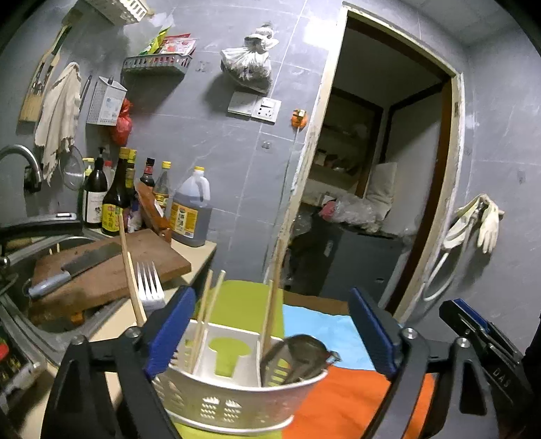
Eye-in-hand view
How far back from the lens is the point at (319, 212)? 175.5 cm
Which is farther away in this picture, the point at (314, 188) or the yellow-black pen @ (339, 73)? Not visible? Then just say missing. missing
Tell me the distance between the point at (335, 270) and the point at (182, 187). 92.9 cm
